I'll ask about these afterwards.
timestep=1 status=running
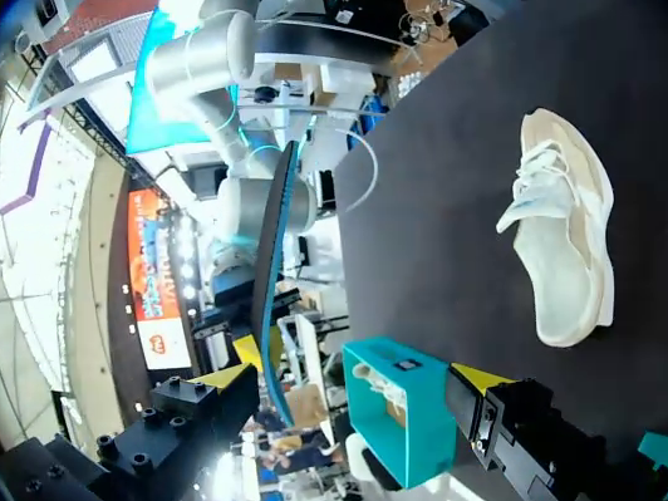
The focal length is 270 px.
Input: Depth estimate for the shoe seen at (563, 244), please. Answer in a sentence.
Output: The z-distance from the camera to the shoe seen at (563, 244) is 205 mm.
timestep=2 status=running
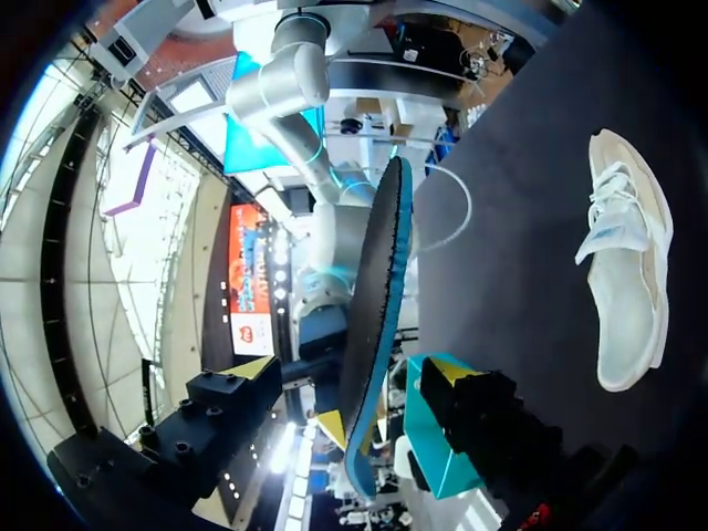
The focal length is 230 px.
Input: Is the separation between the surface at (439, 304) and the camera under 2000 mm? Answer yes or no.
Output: Yes.
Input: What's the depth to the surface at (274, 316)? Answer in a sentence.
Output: From the look of it, the surface at (274, 316) is 6420 mm from the camera.
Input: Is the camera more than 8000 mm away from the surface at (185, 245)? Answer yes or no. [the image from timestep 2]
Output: No.
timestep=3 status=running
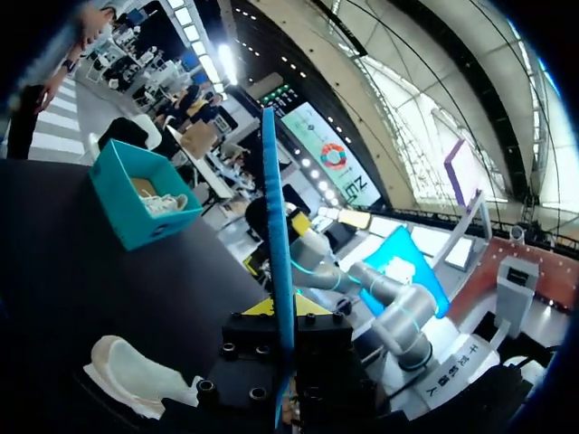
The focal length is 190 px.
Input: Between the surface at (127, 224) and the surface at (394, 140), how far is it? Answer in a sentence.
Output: The surface at (127, 224) lies at a distance from the surface at (394, 140) of about 6467 mm.
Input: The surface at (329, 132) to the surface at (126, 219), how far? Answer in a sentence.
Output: The distance from the surface at (329, 132) to the surface at (126, 219) is 6979 mm.
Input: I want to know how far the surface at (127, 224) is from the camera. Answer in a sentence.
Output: From where the picture was taken, the surface at (127, 224) is about 357 mm away.
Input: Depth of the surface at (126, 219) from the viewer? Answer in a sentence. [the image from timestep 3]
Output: The surface at (126, 219) sits 354 mm from the camera.
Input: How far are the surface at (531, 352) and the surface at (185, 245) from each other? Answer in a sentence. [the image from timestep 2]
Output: Measured in 3D, the distance from the surface at (531, 352) to the surface at (185, 245) is 6218 mm.
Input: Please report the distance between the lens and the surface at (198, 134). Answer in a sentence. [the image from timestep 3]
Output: The surface at (198, 134) is at a depth of 1840 mm.
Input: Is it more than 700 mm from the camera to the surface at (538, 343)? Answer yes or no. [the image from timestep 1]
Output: No.
